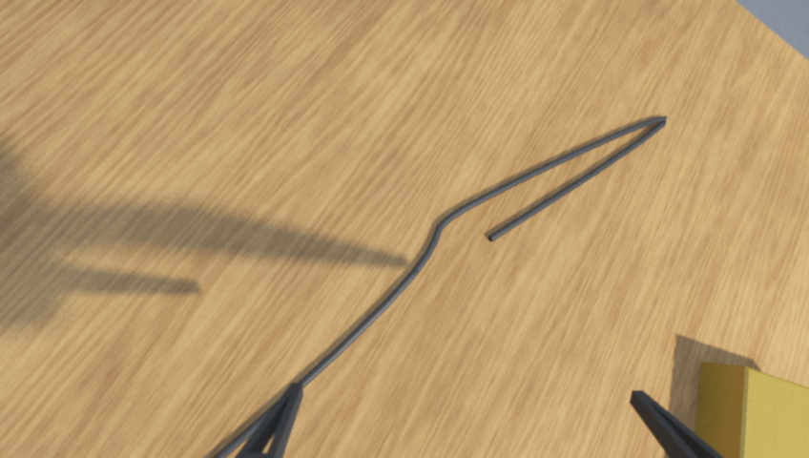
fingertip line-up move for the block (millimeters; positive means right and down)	[143, 54]
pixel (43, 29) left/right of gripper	left
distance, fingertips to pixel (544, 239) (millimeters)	114
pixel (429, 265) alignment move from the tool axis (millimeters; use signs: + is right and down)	[-7, -10]
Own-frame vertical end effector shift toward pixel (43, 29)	up
